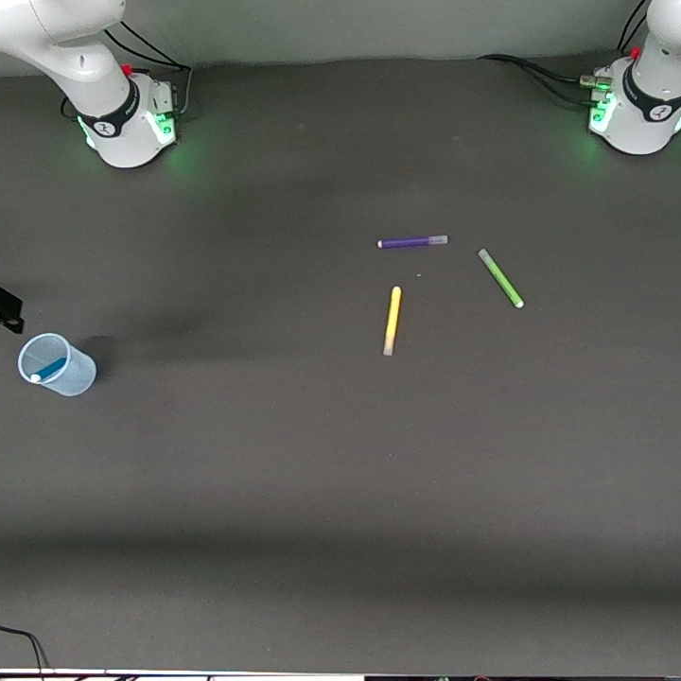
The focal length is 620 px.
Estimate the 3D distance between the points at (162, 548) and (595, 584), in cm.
68.9
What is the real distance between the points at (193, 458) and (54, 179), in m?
0.67
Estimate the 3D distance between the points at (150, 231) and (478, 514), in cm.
81.1
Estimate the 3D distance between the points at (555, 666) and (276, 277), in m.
0.80
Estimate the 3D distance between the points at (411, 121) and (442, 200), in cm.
19.2
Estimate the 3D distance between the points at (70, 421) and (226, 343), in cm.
29.9
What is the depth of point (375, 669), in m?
0.93
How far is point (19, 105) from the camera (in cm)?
133.9
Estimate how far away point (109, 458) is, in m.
1.05
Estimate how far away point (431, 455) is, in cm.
104.0
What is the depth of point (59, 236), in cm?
121.8
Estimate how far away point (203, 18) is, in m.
1.26
